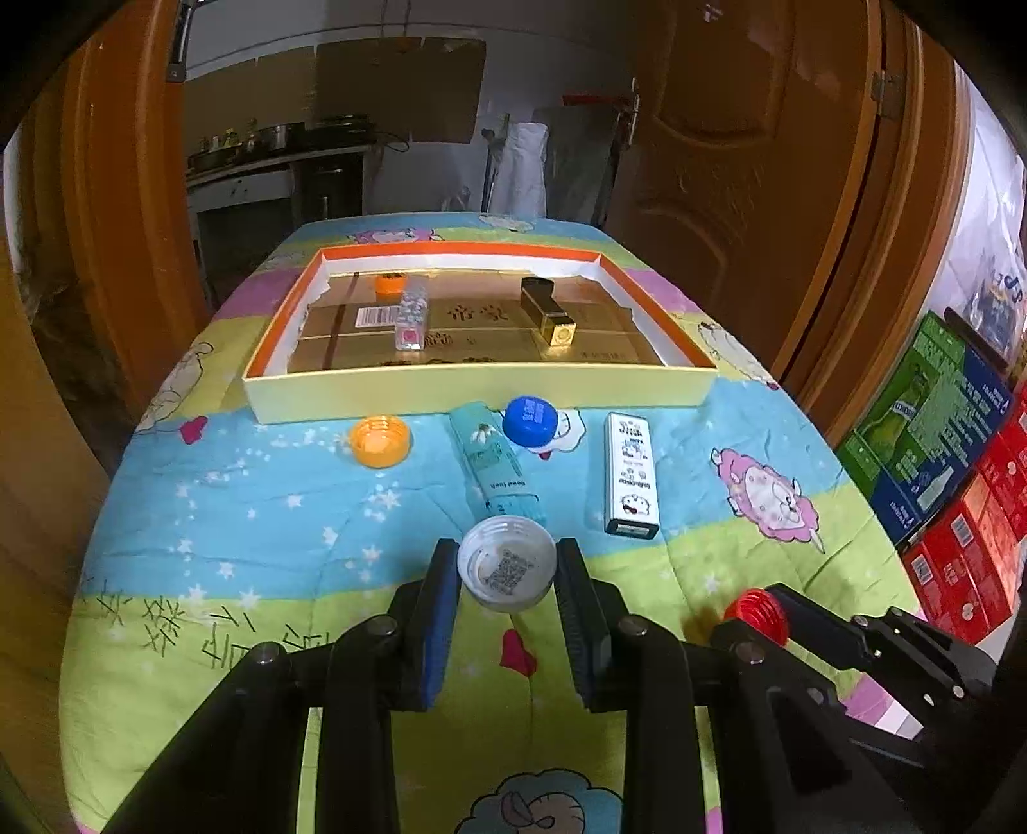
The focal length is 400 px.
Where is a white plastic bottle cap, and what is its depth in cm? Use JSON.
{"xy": [506, 563], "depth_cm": 11.7}
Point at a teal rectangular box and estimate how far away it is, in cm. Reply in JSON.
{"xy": [490, 464], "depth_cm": 18.9}
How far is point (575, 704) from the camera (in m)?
0.12
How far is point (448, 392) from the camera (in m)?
0.21
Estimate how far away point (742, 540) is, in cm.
18.4
